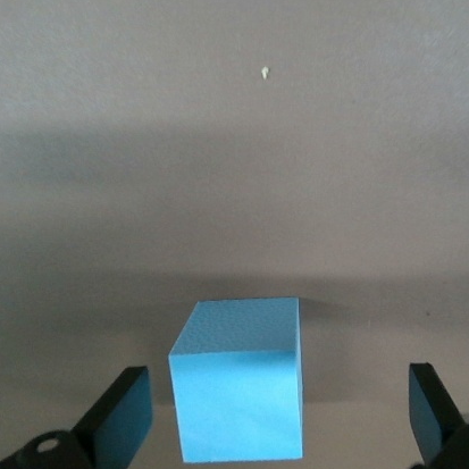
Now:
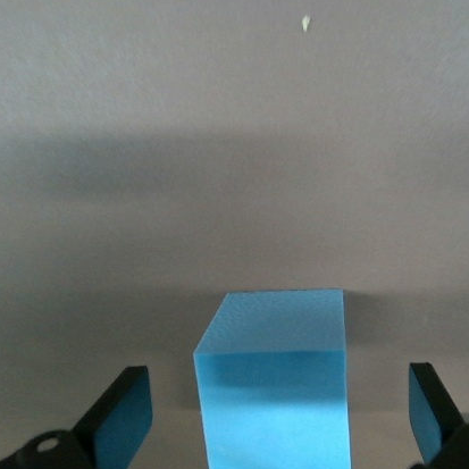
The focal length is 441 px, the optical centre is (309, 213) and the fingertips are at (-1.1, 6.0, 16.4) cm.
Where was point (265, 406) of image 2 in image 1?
[230, 399]
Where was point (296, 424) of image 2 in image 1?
[257, 413]
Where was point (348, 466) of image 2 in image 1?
[300, 446]
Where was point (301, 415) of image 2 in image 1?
[261, 404]
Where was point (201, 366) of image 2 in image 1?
[175, 366]
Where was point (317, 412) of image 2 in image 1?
[275, 403]
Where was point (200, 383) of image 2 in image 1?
[174, 381]
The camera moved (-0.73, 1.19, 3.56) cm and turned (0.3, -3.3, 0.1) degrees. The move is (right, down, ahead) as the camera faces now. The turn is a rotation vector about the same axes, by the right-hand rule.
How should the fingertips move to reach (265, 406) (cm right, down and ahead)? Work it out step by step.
Same point in image 1: (230, 399)
Lens distortion: small
Without the rotation = (230, 399) rotated by (-0.3, 3.3, -0.1) degrees = (256, 400)
Shift in x = 256 - 265 = -9 px, too small to triangulate
Depth by eye ≈ 16.6 cm
Right of the camera = (x - centre x) × depth / focal length = (265 - 309) × 16.6 / 441 = -1.7 cm
Down from the camera = (y - centre y) × depth / focal length = (406 - 213) × 16.6 / 441 = 7.3 cm
From the fingertips = (right, down, depth) - fingertips = (-1.7, 7.3, 16.6) - (-1.1, 6.0, 16.4) = (-0.6, 1.3, 0.2) cm
Is that point where the fingertips would close? maybe
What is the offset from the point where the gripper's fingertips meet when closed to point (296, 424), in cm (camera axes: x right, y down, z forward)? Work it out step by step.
Same point in image 1: (257, 413)
Lens distortion: small
Without the rotation = (257, 413) rotated by (-0.3, 3.3, -0.1) degrees = (283, 415)
Shift in x = 283 - 296 = -13 px
Pixels from centre = 283 - 309 = -26 px
Depth = (focal length × move right - pixels from centre × move ahead) / shift = (441 × (-0.73) - (-26) × 3.56) / (-13) = (-321.93 - (-92.56)) / (-13) = -229.37 / (-13) = 17.6 cm
Right of the camera = (x - centre x) × depth / focal length = (296 - 309) × 17.6 / 441 = -0.5 cm
Down from the camera = (y - centre y) × depth / focal length = (424 - 213) × 17.6 / 441 = 8.4 cm
From the fingertips = (right, down, depth) - fingertips = (-0.5, 8.4, 17.6) - (-1.1, 6.0, 16.4) = (0.6, 2.4, 1.2) cm
Is that point where the fingertips would close? no
